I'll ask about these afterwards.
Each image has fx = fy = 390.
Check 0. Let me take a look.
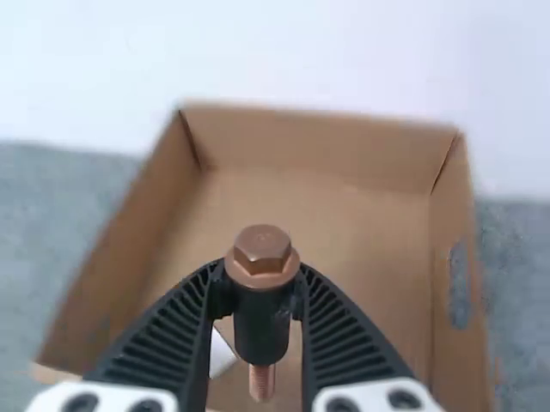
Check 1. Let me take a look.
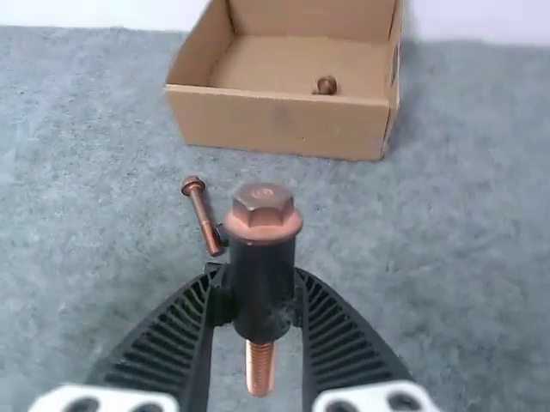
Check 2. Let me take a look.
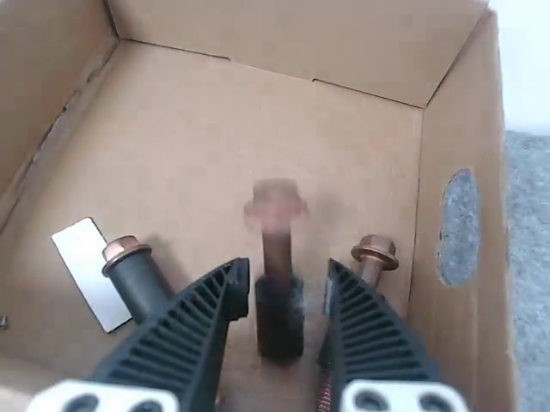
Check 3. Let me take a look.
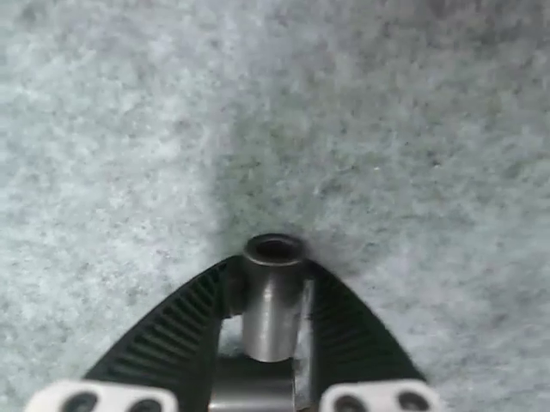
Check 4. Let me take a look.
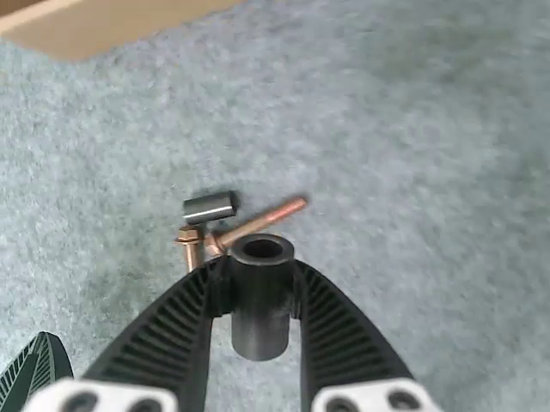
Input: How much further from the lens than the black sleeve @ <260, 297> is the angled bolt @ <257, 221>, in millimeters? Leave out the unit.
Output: 155
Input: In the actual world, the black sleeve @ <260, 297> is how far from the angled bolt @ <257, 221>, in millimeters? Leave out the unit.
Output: 156
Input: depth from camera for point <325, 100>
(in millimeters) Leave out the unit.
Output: 257
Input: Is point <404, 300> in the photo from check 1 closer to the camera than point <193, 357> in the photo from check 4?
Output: No.
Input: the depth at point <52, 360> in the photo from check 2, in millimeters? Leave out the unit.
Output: 151
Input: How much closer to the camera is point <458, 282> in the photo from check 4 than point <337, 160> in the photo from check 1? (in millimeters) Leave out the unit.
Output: 90
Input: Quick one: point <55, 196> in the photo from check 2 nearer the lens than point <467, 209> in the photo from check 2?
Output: No.
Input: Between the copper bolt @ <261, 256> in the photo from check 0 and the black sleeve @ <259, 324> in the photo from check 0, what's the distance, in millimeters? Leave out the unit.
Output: 26
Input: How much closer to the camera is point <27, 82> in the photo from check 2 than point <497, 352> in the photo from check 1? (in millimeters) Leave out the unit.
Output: 88
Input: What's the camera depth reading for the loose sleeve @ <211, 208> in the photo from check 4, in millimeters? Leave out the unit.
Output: 261
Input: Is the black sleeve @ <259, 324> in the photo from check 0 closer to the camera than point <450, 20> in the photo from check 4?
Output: Yes.
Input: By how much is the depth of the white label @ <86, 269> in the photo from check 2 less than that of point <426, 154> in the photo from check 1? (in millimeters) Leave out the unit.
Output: 181
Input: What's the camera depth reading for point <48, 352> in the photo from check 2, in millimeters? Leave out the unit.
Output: 152
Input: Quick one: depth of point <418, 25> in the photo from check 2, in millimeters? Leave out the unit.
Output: 188
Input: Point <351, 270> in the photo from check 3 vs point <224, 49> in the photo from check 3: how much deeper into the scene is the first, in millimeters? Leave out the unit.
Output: 25
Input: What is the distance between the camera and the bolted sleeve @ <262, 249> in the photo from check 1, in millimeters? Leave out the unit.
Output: 105
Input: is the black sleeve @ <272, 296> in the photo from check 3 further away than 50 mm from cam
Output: Yes.
